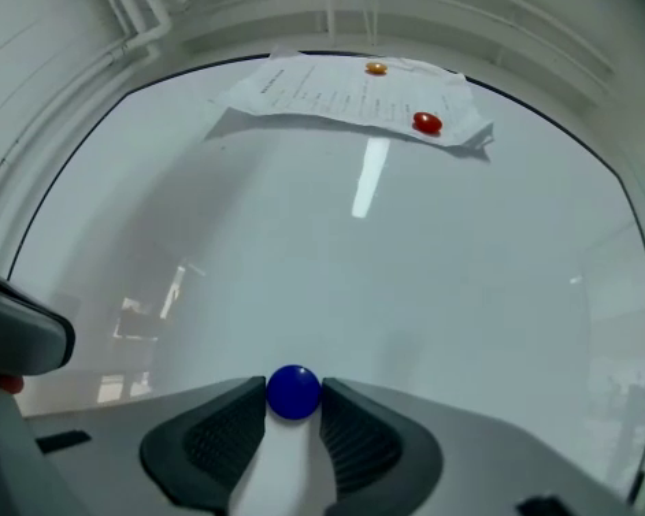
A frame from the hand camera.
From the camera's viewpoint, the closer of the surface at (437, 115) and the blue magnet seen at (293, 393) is the blue magnet seen at (293, 393).
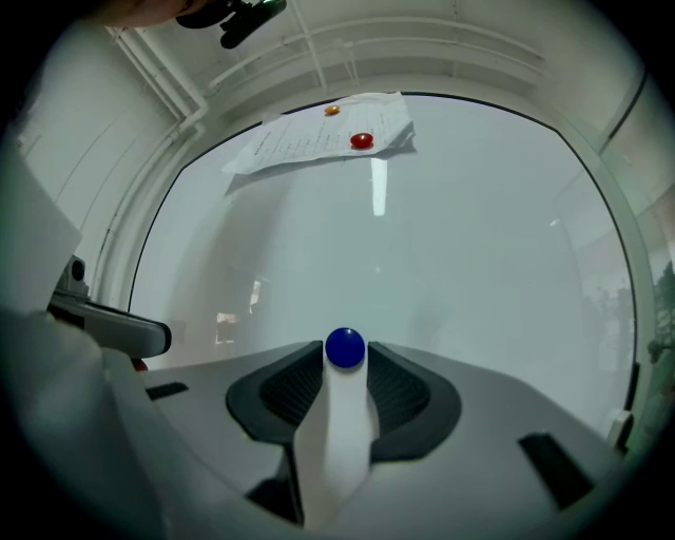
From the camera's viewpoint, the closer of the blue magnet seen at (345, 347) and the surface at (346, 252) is the blue magnet seen at (345, 347).
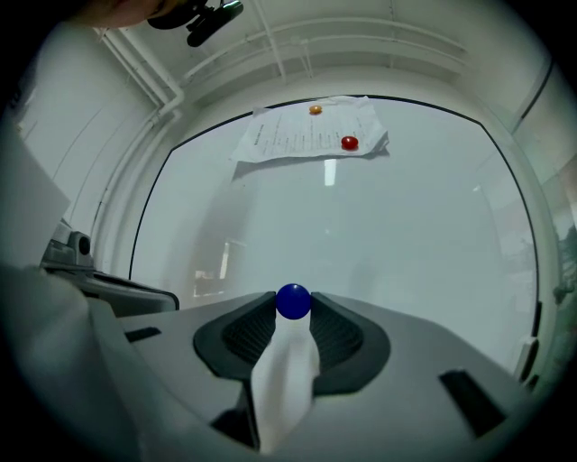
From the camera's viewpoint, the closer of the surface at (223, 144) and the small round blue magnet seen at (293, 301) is the small round blue magnet seen at (293, 301).
